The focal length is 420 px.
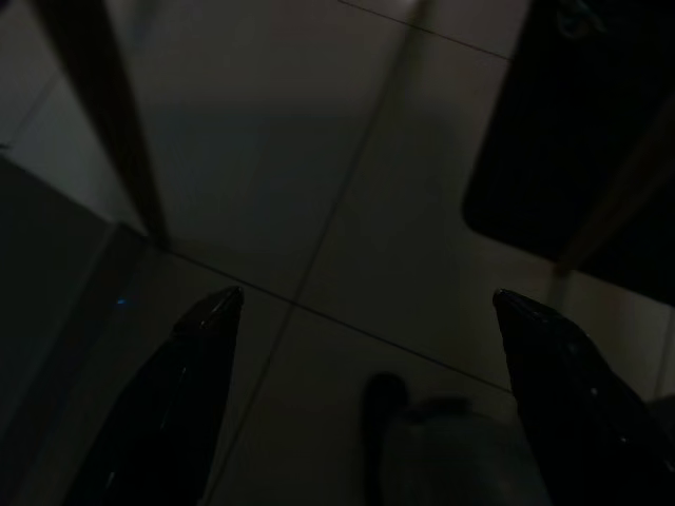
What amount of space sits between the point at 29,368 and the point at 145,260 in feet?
0.71

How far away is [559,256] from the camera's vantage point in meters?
0.71

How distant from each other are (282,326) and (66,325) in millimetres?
305

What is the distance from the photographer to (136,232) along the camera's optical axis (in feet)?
2.15

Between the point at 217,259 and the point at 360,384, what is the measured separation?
0.993 ft

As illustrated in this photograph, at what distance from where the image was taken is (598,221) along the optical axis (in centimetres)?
55.1

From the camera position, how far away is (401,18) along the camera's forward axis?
0.83 m

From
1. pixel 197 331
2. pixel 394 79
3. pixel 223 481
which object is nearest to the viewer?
pixel 197 331

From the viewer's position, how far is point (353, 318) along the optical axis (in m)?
0.68

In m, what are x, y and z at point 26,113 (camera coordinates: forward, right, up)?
(0.756, -0.577, 0.259)

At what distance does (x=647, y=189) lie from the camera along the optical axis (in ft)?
1.50

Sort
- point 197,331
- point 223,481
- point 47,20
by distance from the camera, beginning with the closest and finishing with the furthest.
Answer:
point 197,331 < point 47,20 < point 223,481

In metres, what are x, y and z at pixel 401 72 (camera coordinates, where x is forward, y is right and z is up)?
(0.805, 0.113, 0.351)

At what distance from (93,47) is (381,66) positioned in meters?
0.58

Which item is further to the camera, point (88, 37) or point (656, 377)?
point (656, 377)

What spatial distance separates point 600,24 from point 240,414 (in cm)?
87.4

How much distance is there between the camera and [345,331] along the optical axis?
67.1cm

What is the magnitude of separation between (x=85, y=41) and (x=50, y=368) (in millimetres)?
464

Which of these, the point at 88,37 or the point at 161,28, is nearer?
the point at 88,37

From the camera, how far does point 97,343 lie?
2.126 feet

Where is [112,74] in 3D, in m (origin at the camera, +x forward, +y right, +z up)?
(0.361, -0.200, 0.157)

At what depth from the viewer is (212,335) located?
85 mm

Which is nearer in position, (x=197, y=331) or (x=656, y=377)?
(x=197, y=331)
